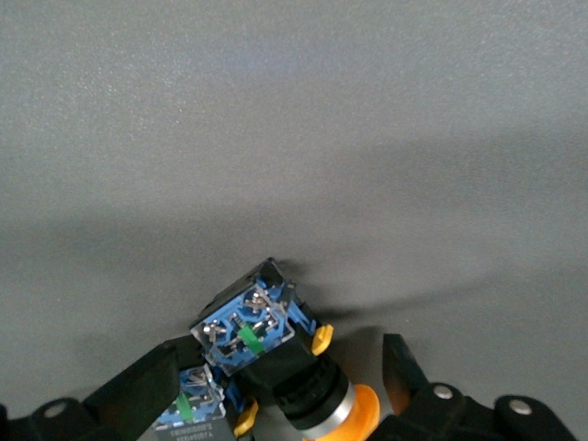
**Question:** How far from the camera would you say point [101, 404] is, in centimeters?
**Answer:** The depth is 10.0 centimeters.

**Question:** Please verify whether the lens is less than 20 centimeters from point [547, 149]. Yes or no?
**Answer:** Yes.

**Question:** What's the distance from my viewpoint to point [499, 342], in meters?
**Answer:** Depth: 0.150 meters.

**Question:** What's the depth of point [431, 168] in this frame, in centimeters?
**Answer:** 13.5 centimeters, roughly.

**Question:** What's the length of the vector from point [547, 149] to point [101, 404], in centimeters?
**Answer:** Around 17.1 centimeters, point to point.

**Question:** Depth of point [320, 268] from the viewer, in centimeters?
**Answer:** It's about 14.8 centimeters away.

